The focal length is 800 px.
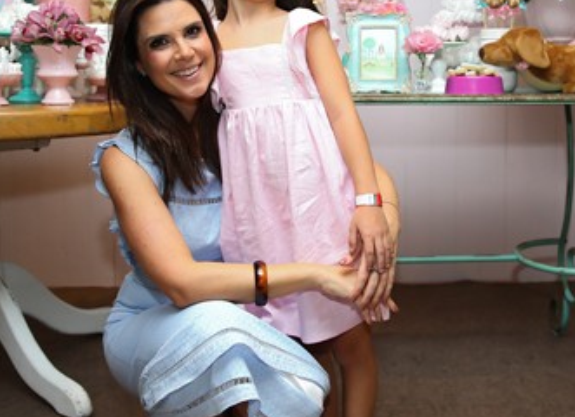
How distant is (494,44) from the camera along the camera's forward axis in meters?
2.28

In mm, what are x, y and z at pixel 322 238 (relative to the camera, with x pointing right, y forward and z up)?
(69, 1597, -59)

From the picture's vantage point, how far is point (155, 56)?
5.04 ft

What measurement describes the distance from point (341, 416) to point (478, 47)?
1230 millimetres

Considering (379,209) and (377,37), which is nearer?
(379,209)

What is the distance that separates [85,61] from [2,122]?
17.5 inches

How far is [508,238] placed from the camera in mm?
3270

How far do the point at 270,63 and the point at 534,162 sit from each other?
1.92 metres

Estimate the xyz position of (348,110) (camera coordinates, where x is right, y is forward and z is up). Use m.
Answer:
(0.12, 1.59, 0.20)

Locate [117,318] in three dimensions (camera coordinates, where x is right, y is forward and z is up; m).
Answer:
(-0.36, 1.70, -0.23)

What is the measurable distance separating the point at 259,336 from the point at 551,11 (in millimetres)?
1550

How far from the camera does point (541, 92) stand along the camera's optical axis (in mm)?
2299

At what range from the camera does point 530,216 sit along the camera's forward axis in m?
3.26

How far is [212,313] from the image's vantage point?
4.64ft

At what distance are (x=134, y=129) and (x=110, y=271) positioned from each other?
184 cm

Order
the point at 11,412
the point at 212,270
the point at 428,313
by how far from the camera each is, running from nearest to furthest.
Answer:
the point at 212,270 → the point at 11,412 → the point at 428,313

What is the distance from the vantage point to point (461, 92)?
229 cm

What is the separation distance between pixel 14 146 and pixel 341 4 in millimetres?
1083

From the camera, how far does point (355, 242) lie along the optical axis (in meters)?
1.49

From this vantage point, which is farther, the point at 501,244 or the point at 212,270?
the point at 501,244

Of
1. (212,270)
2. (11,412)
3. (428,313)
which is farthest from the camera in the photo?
(428,313)

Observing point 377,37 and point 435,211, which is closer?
point 377,37

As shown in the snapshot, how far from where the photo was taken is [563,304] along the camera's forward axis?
107 inches
